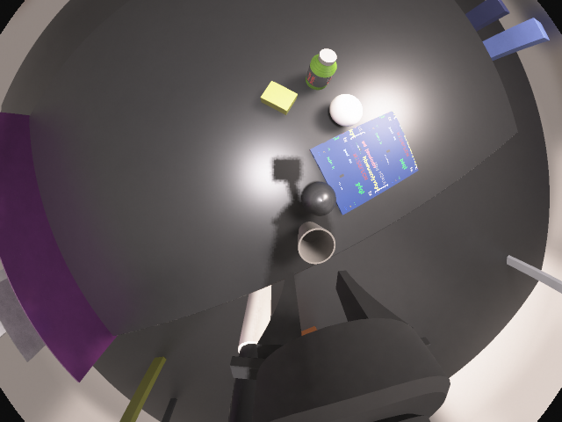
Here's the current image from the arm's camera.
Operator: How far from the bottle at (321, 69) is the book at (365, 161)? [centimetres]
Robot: 20.7 centimetres
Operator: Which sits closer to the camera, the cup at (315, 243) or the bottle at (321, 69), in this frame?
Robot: the bottle
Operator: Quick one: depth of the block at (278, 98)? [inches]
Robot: 14.0 inches
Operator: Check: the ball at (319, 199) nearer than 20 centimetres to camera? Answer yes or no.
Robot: no
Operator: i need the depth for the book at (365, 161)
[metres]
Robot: 0.404 metres
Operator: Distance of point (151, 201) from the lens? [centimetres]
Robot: 41.7 centimetres
